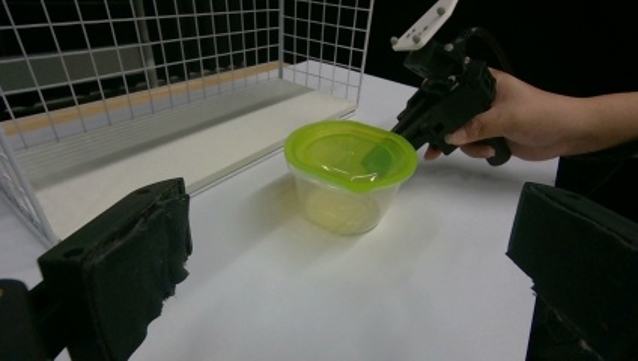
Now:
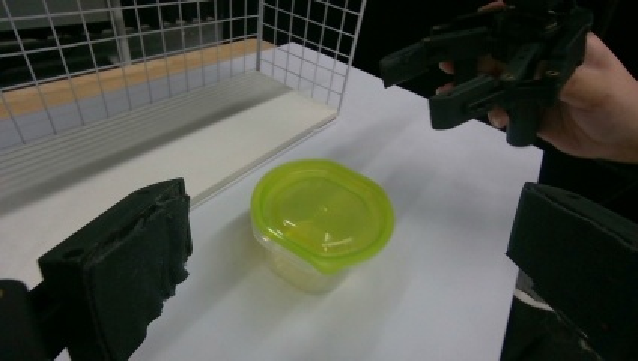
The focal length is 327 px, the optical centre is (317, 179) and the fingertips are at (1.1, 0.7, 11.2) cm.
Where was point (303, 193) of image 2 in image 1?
[330, 146]
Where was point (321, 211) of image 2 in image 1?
[348, 154]
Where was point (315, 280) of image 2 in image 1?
[349, 224]
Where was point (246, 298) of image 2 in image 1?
[280, 242]
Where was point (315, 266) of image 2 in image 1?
[348, 188]
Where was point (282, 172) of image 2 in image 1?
[308, 130]
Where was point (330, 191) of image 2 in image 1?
[355, 144]
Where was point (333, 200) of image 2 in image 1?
[358, 151]
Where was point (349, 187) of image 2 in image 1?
[372, 139]
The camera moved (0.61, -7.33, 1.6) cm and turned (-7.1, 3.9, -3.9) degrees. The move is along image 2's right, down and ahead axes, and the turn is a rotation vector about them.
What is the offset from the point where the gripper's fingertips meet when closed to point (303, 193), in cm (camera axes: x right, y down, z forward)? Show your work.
Same point in image 1: (330, 146)
Lens distortion: small
With the camera's turn undone = (330, 146) rotated by (7.1, -3.9, 3.9) degrees = (311, 105)
Disparity in y = 105 - 193 = -88 px
Pixels from centre = 105 - 179 = -74 px
Depth = (focal length * move down - pixels from centre * move ahead) / disparity = (327 * (-7.33) - (-74) * 1.6) / (-88) = (-2396.91 - (-118.4)) / (-88) = -2278.51 / (-88) = 25.9 cm
Right of the camera = (x - centre x) * depth / focal length = (303 - 317) * 25.9 / 327 = -1.1 cm
Down from the camera = (y - centre y) * depth / focal length = (193 - 179) * 25.9 / 327 = 1.1 cm
Offset = (right, down, depth) - fingertips = (-1.1, 1.1, 25.9) - (1.1, 0.7, 11.2) = (-2.2, 0.4, 14.7) cm
Between the fingers? no
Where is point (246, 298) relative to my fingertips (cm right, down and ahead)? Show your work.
Same point in image 1: (280, 242)
Lens distortion: small
With the camera's turn undone = (280, 242) rotated by (7.1, -3.9, 3.9) degrees = (255, 198)
Disparity in y = 198 - 298 = -100 px
Pixels from centre = 198 - 179 = 19 px
Depth = (focal length * move down - pixels from centre * move ahead) / disparity = (327 * (-7.33) - 19 * 1.6) / (-100) = (-2396.91 - 30.4) / (-100) = -2427.31 / (-100) = 24.3 cm
Right of the camera = (x - centre x) * depth / focal length = (246 - 317) * 24.3 / 327 = -5.3 cm
Down from the camera = (y - centre y) * depth / focal length = (298 - 179) * 24.3 / 327 = 8.8 cm
Offset = (right, down, depth) - fingertips = (-5.3, 8.8, 24.3) - (1.1, 0.7, 11.2) = (-6.4, 8.1, 13.1) cm
Between the fingers? no
